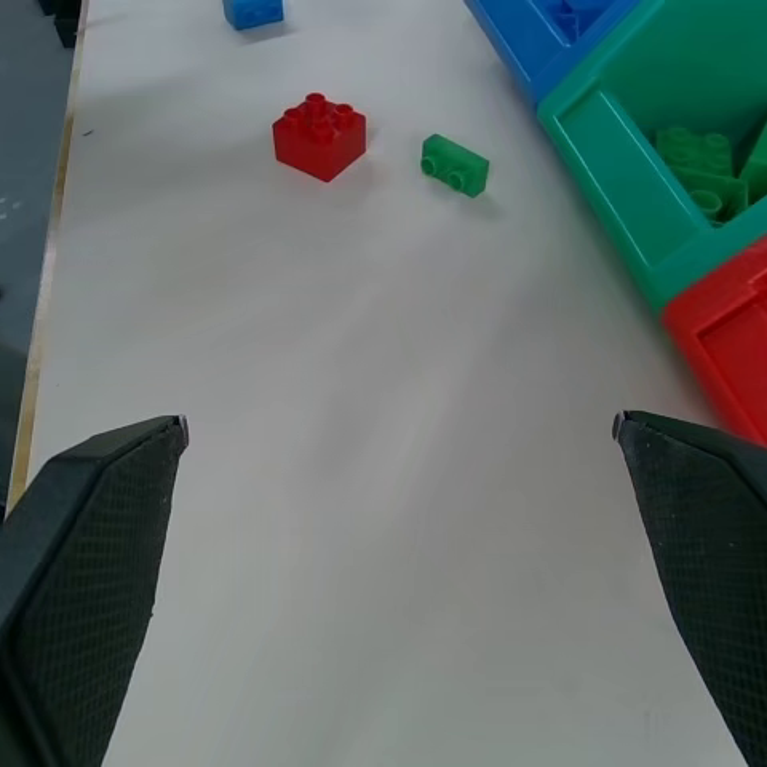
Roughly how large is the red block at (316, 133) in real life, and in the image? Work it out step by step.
Physical span ≈ 4.1 cm
Opposite edges: (280, 118), (362, 154)
Span in the image = √((362 − 280)² + (154 − 118)²) = 90 px
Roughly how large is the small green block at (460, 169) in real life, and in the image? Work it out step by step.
Physical span ≈ 3.3 cm
Opposite edges: (423, 150), (486, 182)
Span in the image = √((486 − 423)² + (182 − 150)²) = 71 px
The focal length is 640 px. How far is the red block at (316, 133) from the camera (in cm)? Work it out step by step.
Depth = focal length × physical span / span in the image = 640 × 4.1 / 90 = 29.2 cm
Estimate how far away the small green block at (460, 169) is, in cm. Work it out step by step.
Depth = focal length × physical span / span in the image = 640 × 3.3 / 71 = 29.7 cm
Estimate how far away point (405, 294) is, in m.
0.25
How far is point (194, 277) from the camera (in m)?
0.25
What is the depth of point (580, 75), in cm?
25.9
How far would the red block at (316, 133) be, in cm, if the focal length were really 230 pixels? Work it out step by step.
Depth = focal length × physical span / span in the image = 230 × 4.1 / 90 = 10.5 cm
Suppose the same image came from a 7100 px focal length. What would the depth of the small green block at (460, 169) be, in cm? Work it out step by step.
Depth = focal length × physical span / span in the image = 7100 × 3.3 / 71 = 330.0 cm
